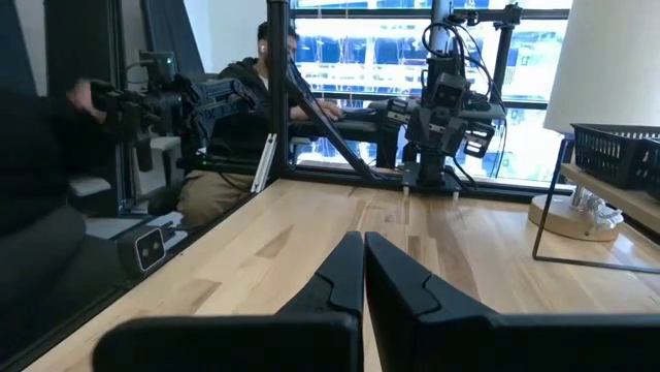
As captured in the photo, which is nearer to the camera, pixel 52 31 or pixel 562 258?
pixel 562 258

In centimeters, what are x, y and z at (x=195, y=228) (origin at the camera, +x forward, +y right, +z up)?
(54.5, -23.2, -7.1)

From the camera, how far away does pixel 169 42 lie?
2.303 meters

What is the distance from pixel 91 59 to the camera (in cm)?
175.5

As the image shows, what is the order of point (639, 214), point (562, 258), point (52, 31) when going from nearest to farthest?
point (639, 214)
point (562, 258)
point (52, 31)

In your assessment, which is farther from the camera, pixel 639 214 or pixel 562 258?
pixel 562 258

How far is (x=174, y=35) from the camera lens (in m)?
2.366

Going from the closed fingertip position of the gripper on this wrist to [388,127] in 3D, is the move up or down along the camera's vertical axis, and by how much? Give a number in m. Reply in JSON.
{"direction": "up", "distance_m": 0.122}

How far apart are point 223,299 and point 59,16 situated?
2.100 metres

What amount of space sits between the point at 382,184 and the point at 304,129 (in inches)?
10.24

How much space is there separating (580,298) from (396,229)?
0.864 feet

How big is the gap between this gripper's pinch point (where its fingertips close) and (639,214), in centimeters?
32.5

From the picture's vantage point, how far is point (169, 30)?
7.567 ft

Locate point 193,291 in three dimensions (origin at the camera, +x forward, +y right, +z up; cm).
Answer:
(39.0, -16.9, -12.5)

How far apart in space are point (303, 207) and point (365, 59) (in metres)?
2.640

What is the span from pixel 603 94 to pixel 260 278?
1.908 feet

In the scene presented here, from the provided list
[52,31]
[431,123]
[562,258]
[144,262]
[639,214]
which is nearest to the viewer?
[639,214]

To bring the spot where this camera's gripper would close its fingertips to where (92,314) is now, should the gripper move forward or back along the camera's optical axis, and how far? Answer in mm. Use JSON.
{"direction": "forward", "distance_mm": 236}

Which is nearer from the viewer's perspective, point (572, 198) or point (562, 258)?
point (562, 258)

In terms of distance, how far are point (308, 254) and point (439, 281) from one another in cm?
42.1

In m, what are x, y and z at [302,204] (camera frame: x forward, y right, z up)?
(0.666, -0.069, -0.037)

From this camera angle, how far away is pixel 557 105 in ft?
1.840

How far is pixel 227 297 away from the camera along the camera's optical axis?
382mm

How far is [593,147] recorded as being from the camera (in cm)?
41.5

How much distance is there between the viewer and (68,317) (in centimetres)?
34.5

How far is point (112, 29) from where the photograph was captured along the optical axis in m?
1.764

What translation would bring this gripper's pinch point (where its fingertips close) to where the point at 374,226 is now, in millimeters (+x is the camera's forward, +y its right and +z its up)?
(470, 54, -53)
